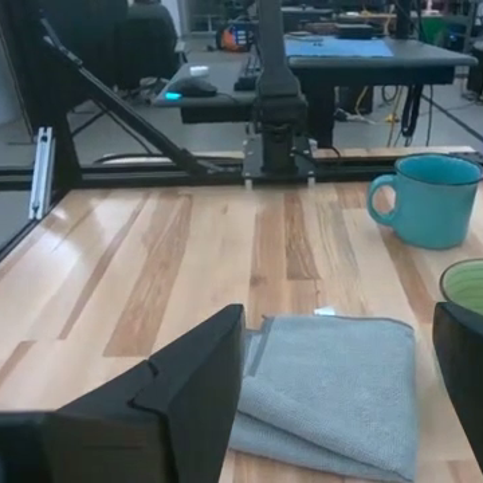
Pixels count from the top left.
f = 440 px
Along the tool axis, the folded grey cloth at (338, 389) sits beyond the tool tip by 19.3cm.
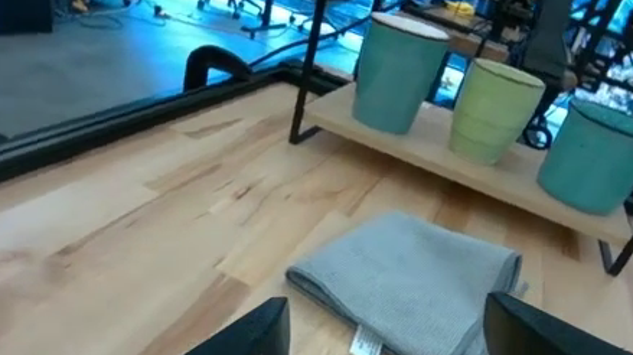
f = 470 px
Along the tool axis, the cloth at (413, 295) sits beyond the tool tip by 23.2cm.
